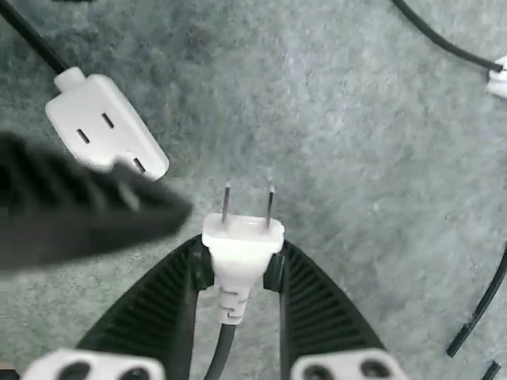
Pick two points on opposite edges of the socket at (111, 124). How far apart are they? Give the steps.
True span ≈ 3.2 cm
Edges: (71, 153), (134, 108)
Apparent span = √((134 − 71)² + (153 − 108)²) = 77 px
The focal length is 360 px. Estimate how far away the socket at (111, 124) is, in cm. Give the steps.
Distance = focal length × true span / apparent span = 360 × 3.2 / 77 = 15.0 cm
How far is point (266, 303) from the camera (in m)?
0.21
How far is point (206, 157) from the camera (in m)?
0.18
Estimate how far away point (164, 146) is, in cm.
17.3
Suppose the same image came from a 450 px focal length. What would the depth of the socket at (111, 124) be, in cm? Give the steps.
Distance = focal length × true span / apparent span = 450 × 3.2 / 77 = 18.7 cm
